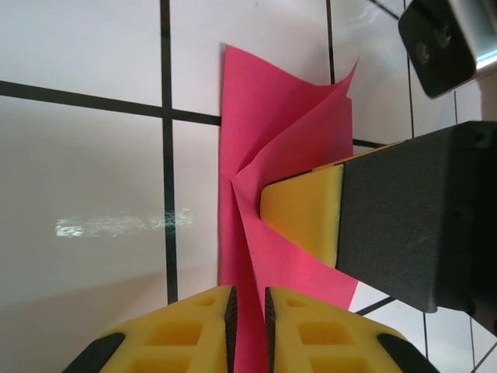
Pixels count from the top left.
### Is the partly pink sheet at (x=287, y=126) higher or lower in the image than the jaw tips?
higher

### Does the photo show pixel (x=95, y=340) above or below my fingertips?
below

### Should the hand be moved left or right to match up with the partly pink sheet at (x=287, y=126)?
right

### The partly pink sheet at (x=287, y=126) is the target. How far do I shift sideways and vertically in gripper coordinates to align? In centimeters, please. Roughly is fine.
right by 2; up by 3

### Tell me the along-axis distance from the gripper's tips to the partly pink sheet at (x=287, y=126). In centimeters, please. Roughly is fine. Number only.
8

